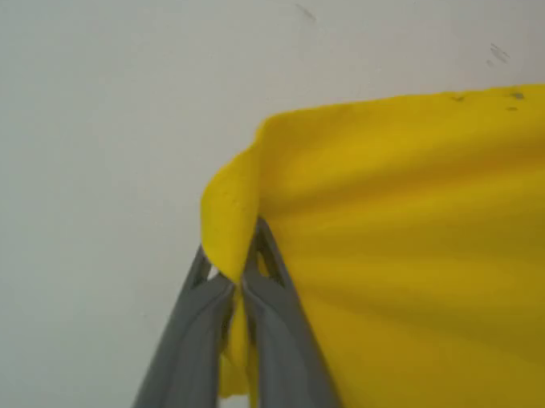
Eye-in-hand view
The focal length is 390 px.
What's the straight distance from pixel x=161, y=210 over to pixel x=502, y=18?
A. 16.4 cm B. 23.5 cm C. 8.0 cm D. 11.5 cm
B
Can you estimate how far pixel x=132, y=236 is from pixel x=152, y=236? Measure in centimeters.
1.3 cm
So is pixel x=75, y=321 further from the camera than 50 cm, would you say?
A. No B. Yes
A
